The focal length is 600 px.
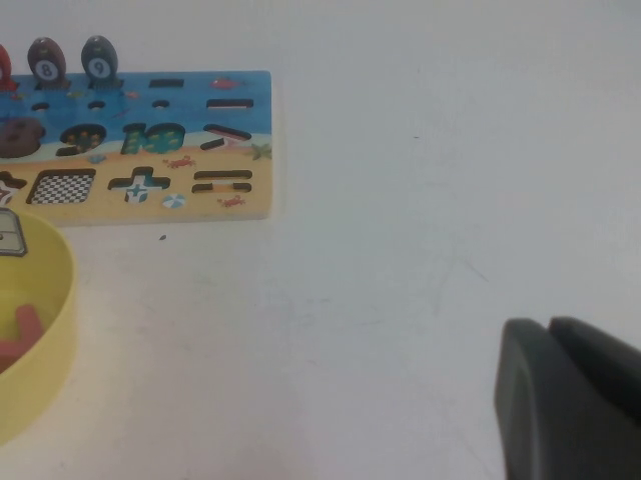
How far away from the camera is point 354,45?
0.524 meters

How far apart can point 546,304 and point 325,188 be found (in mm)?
144

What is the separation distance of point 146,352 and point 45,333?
0.185 ft

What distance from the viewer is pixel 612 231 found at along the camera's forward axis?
333 mm

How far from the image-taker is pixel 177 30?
55.3 cm

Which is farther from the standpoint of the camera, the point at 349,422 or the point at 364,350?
the point at 364,350

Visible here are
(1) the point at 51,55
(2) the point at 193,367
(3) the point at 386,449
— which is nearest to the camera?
(3) the point at 386,449

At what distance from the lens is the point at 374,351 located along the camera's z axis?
27.4 centimetres

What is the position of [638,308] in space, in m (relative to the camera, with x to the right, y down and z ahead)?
(0.155, 0.029, 0.290)

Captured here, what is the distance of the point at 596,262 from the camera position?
31.5cm

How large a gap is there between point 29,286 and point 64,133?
16.1 cm

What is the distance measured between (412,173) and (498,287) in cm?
10.5

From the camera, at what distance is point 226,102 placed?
17.58 inches

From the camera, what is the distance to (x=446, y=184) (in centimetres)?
36.9

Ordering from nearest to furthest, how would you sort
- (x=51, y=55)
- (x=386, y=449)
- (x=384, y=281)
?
(x=386, y=449)
(x=384, y=281)
(x=51, y=55)

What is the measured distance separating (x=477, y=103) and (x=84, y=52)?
11.37 inches

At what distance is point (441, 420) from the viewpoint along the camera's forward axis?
247 millimetres

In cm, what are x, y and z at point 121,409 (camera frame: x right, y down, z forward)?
(-7.9, 6.8, 25.4)

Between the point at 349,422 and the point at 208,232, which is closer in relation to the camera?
the point at 349,422

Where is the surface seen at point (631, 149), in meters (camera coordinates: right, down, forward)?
(0.206, -0.063, 0.394)

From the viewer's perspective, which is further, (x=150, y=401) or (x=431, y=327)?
(x=431, y=327)

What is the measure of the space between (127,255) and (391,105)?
225mm

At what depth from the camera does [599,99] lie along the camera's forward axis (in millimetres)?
444
